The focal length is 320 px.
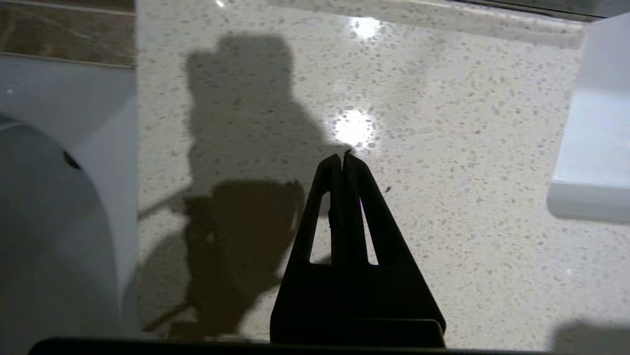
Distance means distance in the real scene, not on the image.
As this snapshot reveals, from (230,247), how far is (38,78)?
0.410 metres

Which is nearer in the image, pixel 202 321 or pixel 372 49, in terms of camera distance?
pixel 372 49

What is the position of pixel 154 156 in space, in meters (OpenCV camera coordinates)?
(-0.119, -0.017, 0.234)

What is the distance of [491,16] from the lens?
8.85 inches

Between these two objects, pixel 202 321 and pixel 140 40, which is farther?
pixel 202 321

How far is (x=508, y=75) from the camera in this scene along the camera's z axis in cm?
23.4

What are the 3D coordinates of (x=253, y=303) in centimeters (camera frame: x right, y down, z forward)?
(-5.1, 10.2, 26.1)

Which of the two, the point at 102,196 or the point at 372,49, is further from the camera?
the point at 102,196

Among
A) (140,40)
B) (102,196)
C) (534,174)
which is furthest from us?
(102,196)

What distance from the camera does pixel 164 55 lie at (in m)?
0.221

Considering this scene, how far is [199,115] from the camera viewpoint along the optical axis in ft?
0.754

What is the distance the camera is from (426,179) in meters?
0.246

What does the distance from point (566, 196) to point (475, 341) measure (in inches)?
5.64

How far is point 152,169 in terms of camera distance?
0.774 feet

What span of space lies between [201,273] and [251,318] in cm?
5.6

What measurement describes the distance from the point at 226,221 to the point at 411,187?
14.5 centimetres

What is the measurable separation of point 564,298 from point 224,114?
0.316 meters

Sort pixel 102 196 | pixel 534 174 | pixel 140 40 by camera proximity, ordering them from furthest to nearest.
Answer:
1. pixel 102 196
2. pixel 534 174
3. pixel 140 40

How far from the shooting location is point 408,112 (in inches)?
9.28

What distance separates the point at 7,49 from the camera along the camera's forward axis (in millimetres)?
446

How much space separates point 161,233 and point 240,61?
0.471ft

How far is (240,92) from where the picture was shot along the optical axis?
8.97 inches

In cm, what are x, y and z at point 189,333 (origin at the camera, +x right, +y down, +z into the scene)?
(-10.5, 12.9, 26.3)
